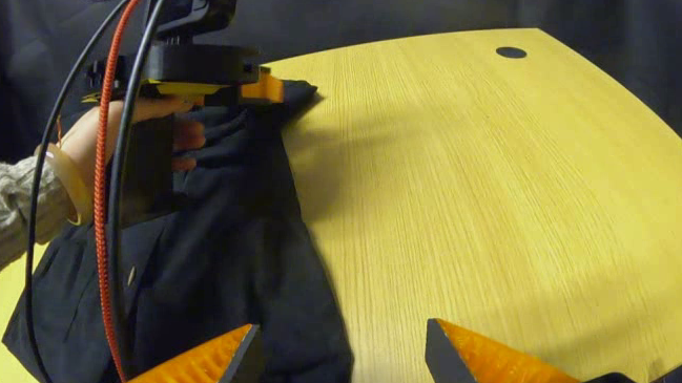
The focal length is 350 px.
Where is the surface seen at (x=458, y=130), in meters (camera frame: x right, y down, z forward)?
(0.131, -0.079, 0.366)

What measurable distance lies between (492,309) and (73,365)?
0.382 meters

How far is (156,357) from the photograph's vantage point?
0.734 ft

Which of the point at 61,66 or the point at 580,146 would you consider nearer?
the point at 580,146

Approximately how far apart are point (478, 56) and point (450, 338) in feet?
1.781

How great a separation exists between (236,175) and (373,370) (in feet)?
0.888

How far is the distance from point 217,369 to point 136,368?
19.8 cm

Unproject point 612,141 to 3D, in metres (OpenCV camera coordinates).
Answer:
(0.306, -0.071, 0.299)

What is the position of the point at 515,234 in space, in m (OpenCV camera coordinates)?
(0.140, 0.037, 0.250)

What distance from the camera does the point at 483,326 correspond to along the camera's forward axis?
0.661 ft

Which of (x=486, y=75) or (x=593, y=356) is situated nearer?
(x=593, y=356)

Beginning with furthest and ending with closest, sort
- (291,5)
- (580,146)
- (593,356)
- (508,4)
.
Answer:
(291,5) → (508,4) → (580,146) → (593,356)

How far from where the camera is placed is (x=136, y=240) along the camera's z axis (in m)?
0.325

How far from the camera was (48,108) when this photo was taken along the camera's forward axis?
79.7 centimetres

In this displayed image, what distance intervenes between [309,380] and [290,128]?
1.119 feet

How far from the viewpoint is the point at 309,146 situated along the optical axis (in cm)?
39.9

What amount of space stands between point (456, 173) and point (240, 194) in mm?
217

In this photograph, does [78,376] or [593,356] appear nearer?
[593,356]

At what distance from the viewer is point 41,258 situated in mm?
334

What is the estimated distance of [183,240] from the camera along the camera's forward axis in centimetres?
31.5

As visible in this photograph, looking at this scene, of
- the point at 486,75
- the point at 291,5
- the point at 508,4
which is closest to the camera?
the point at 486,75

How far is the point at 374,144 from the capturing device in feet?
1.232

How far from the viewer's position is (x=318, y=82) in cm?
53.3
